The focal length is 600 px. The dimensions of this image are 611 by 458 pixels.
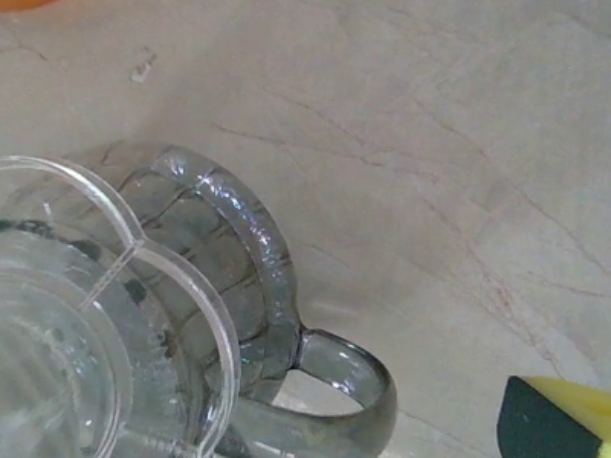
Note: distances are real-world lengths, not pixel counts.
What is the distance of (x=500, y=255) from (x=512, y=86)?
0.056 metres

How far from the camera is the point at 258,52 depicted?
20.4 cm

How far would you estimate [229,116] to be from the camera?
8.16 inches

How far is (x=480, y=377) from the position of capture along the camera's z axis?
0.215m

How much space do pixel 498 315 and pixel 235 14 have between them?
136 mm

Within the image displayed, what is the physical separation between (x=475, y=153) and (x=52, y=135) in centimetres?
15.0

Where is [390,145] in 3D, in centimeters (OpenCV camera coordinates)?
(2.8, -2.8, 20.6)

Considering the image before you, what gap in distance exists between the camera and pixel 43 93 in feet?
0.687

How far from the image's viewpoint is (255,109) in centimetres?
20.7

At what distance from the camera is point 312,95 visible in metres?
0.205

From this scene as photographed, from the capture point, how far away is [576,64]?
0.655 ft

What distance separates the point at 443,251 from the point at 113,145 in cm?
12.1

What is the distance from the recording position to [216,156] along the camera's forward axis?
0.209m

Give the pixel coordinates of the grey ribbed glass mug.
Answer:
(261, 272)

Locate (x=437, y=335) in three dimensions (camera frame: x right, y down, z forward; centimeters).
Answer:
(4.4, 3.6, 21.4)
